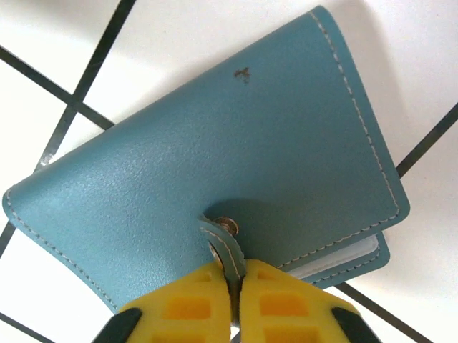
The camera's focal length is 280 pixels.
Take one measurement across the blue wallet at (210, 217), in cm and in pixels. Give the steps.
Actual size ≈ 10.3 cm
Edge pixels: (91, 288), (375, 120)
Size in pixels = √((375 − 91)² + (288 − 120)²) = 330 px
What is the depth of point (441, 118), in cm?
8.7
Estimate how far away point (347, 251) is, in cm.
9.5
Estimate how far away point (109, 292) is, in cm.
9.7
